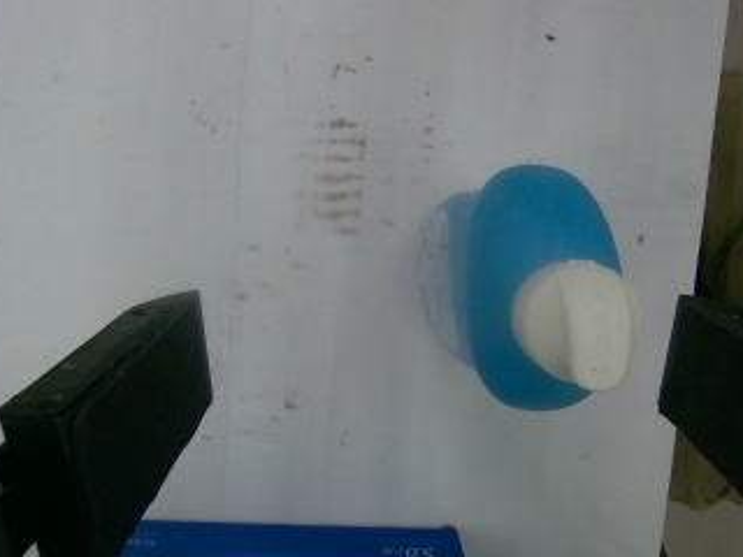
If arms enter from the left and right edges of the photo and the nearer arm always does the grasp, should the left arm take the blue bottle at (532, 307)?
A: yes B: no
B: no
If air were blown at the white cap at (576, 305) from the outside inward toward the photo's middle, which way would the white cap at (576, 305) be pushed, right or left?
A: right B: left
B: left
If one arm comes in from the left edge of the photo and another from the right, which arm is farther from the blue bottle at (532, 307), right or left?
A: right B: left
B: left
